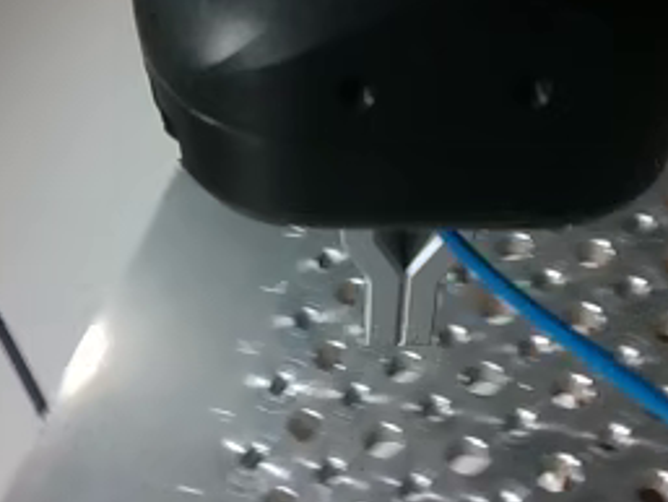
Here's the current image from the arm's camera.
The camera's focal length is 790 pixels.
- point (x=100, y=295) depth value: 9.2 inches
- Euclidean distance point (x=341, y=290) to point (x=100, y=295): 2.9 inches
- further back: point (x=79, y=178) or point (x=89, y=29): Point (x=89, y=29)
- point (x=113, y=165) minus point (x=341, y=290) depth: 2.1 inches
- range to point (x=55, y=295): 9.4 inches
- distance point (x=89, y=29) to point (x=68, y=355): 6.1 inches
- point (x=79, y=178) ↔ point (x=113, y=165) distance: 0.5 inches
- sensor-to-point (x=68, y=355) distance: 8.8 inches
